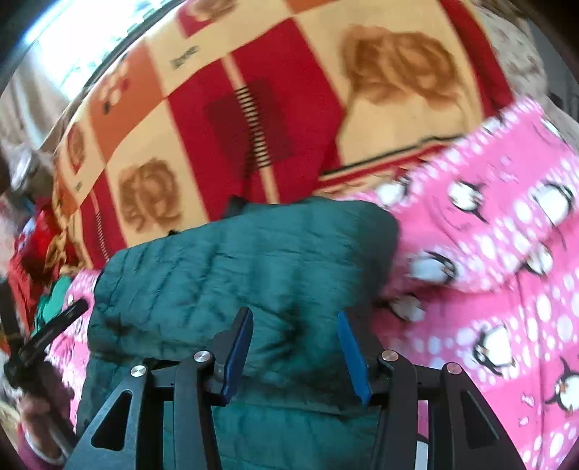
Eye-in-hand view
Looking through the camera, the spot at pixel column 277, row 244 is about 7.8 in away.
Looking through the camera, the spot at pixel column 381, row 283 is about 7.2 in away.
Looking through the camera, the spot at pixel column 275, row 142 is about 11.3 in away.
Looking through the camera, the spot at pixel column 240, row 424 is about 5.4 in away.
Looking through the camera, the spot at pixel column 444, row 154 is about 8.0 in away.
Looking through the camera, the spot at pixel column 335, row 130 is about 10.4 in away.
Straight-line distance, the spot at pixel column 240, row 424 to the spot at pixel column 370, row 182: 12.1 in.
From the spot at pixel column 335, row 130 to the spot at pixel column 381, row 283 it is 8.3 in.
